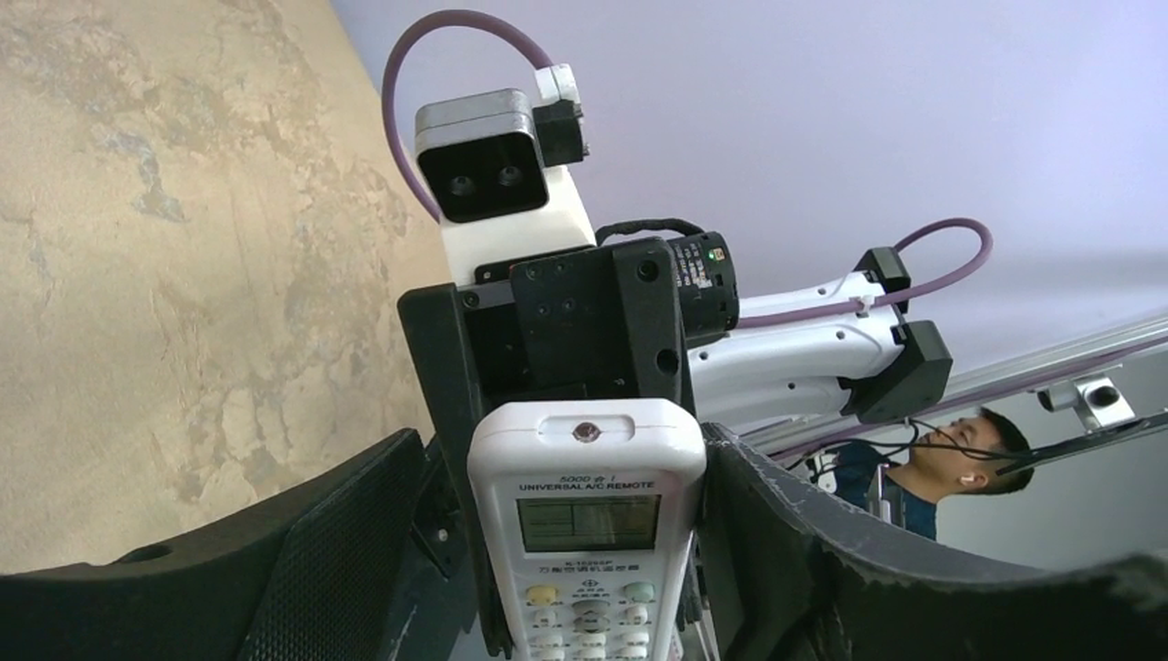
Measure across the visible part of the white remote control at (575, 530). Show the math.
Real size: about 4.5 cm
Edges: (484, 530), (692, 530)
Size in pixels = 692 - 484 = 208 px
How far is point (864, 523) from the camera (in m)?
0.09
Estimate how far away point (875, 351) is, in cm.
37.6
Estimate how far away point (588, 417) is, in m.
0.12
